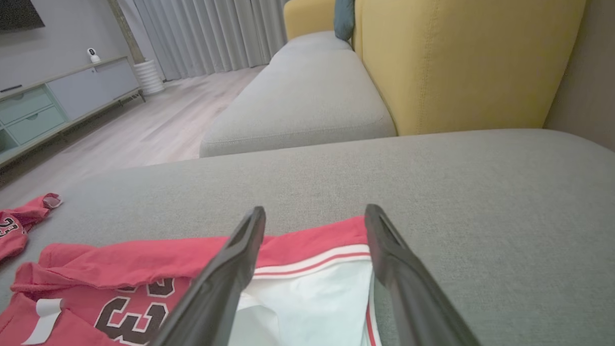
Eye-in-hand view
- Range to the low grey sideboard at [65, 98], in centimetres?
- About 203.1cm from the camera.
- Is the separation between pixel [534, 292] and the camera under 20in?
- yep
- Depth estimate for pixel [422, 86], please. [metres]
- Close to 0.545m.
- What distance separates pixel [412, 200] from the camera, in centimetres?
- Estimated at 30.3cm.
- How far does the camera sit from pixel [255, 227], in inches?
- That's 3.8in.
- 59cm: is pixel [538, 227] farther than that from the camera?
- nope
